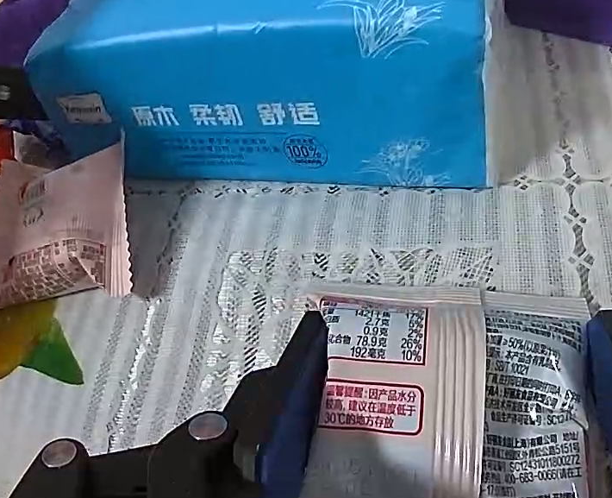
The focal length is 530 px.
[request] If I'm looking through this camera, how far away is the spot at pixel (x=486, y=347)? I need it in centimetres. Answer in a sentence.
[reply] From the viewpoint of this photo, the spot at pixel (x=486, y=347) is 9.9 cm away.
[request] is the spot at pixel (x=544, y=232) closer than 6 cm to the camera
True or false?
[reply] False.
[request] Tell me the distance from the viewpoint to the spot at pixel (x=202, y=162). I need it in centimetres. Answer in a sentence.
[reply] The distance between the lens and the spot at pixel (x=202, y=162) is 16.9 cm.
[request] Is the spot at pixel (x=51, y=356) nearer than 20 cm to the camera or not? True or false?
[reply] True.
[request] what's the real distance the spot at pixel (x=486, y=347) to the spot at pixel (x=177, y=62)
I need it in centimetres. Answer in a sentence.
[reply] The straight-line distance between the spot at pixel (x=486, y=347) and the spot at pixel (x=177, y=62) is 10.7 cm.
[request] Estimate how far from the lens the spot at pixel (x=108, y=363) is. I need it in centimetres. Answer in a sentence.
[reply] The spot at pixel (x=108, y=363) lies at roughly 14.9 cm from the camera.
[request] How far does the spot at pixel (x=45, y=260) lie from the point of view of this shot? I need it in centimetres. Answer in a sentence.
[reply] The depth of the spot at pixel (x=45, y=260) is 15.7 cm.
